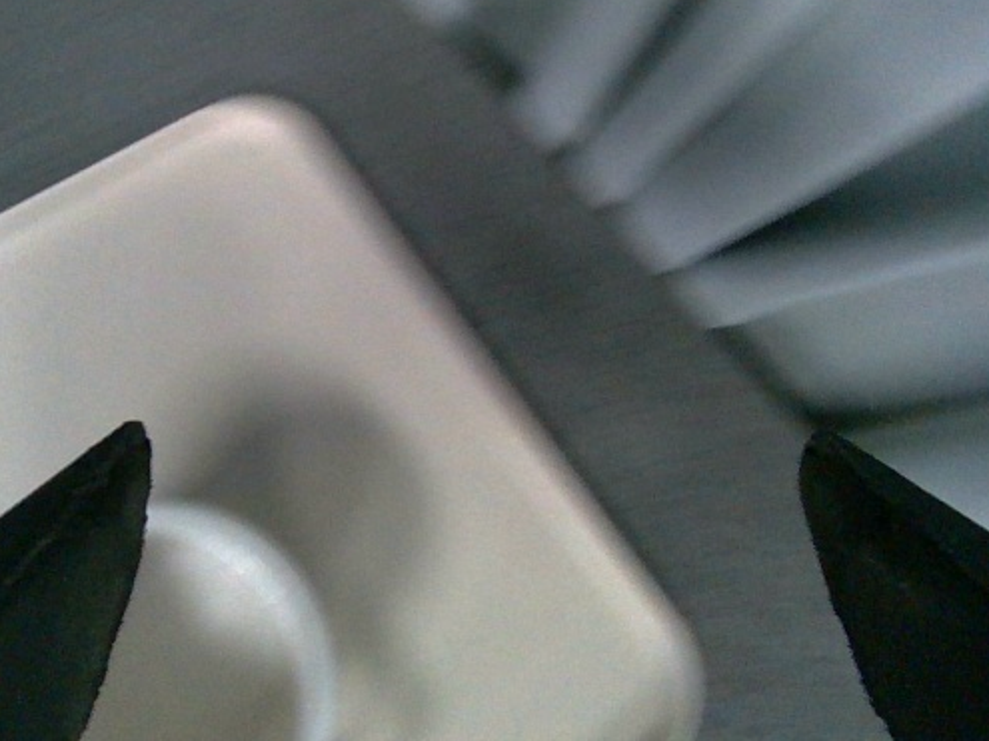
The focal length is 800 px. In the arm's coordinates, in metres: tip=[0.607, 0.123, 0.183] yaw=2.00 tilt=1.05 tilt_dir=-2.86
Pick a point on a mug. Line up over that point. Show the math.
Mug: at (242, 622)
Going straight down, the gripper lands at: (283, 614)
Offset right in the picture ≈ -0.014 m
Offset up in the picture ≈ -0.004 m
Picture right, in the arm's axes = (cos(yaw), sin(yaw)) = (cos(2.00), sin(2.00)) = (-0.416, 0.909)
Picture up, in the arm's axes = (-sin(yaw), cos(yaw)) = (-0.909, -0.416)
Move = offset right × picture right + offset up × picture up = -0.014 × (-0.416, 0.909) + (-0.004) × (-0.909, -0.416) = (0.009, -0.011) m
Target = tip + move = (0.607, 0.123) + (0.009, -0.011) = (0.616, 0.112) m
Length of the move = √(0.009² + (-0.011)²) = 0.014 m
Already lined up (within 0.02 m)? 0.014 < 0.02, so yes
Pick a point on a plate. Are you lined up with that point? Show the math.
Plate: at (170, 302)
Going straight down, the gripper lands at: (283, 614)
Offset right in the picture ≈ -0.053 m
Offset up in the picture ≈ 0.108 m
Picture right, in the arm's axes = (cos(yaw), sin(yaw)) = (cos(2.00), sin(2.00)) = (-0.416, 0.909)
Picture up, in the arm's axes = (-sin(yaw), cos(yaw)) = (-0.909, -0.416)
Move = offset right × picture right + offset up × picture up = -0.053 × (-0.416, 0.909) + 0.108 × (-0.909, -0.416) = (-0.076, -0.093) m
Target = tip + move = (0.607, 0.123) + (-0.076, -0.093) = (0.531, 0.030) m
Length of the move = √((-0.076)² + (-0.093)²) = 0.120 m
Lined up (within 0.02 m)? 0.120 ≥ 0.02, so no
